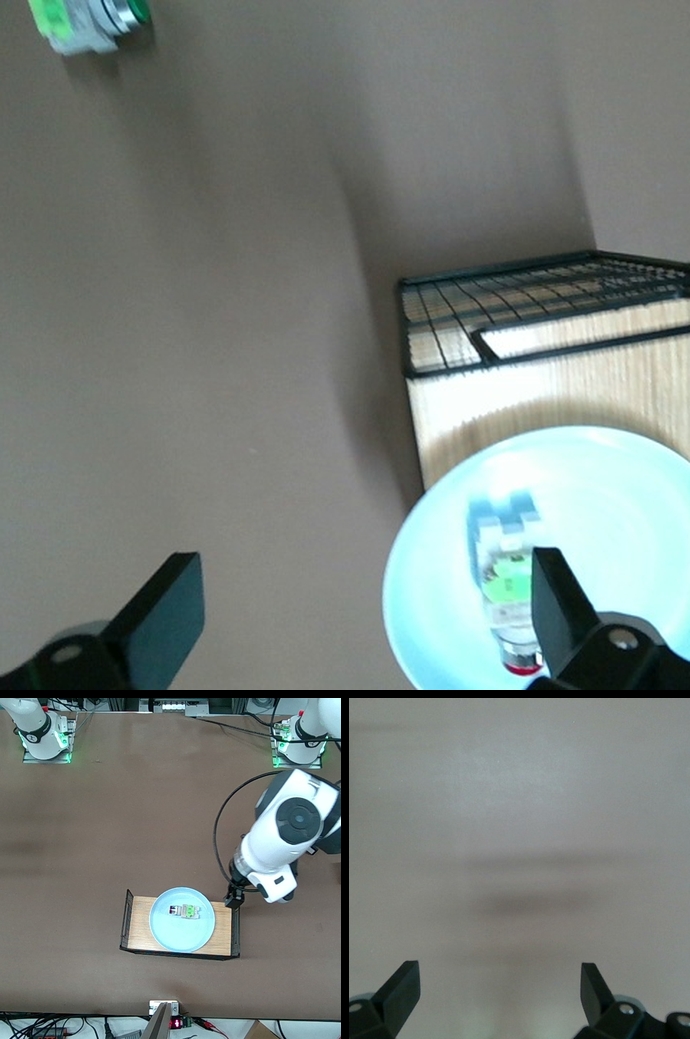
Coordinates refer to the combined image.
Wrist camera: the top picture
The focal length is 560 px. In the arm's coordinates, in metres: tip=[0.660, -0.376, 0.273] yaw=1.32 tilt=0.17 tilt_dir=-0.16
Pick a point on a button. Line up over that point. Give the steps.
Button: at (504, 589)
Going straight down, the gripper lands at: (385, 338)
Error right in the image ≈ 0.058 m
Error up in the image ≈ -0.081 m
Image right, in the arm's axes = (cos(yaw), sin(yaw)) = (cos(1.32), sin(1.32)) = (0.248, 0.969)
Image up, in the arm's axes = (-sin(yaw), cos(yaw)) = (-0.969, 0.248)
Move = error right × image right + error up × image up = 0.058 × (0.248, 0.969) + (-0.081) × (-0.969, 0.248) = (0.093, 0.036) m
New position = tip + move = (0.660, -0.376) + (0.093, 0.036) = (0.753, -0.340) m
Distance to move = √(0.093² + 0.036²) = 0.100 m
Lined up to begin with (within 0.02 m)? 0.100 ≥ 0.02, so no
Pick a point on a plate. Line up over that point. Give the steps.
Plate: at (631, 546)
Going straight down, the gripper lands at: (385, 338)
Error right in the image ≈ 0.133 m
Error up in the image ≈ -0.081 m
Image right, in the arm's axes = (cos(yaw), sin(yaw)) = (cos(1.32), sin(1.32)) = (0.248, 0.969)
Image up, in the arm's axes = (-sin(yaw), cos(yaw)) = (-0.969, 0.248)
Move = error right × image right + error up × image up = 0.133 × (0.248, 0.969) + (-0.081) × (-0.969, 0.248) = (0.111, 0.109) m
New position = tip + move = (0.660, -0.376) + (0.111, 0.109) = (0.771, -0.267) m
Distance to move = √(0.111² + 0.109²) = 0.156 m
Lined up to begin with (within 0.02 m)? 0.156 ≥ 0.02, so no
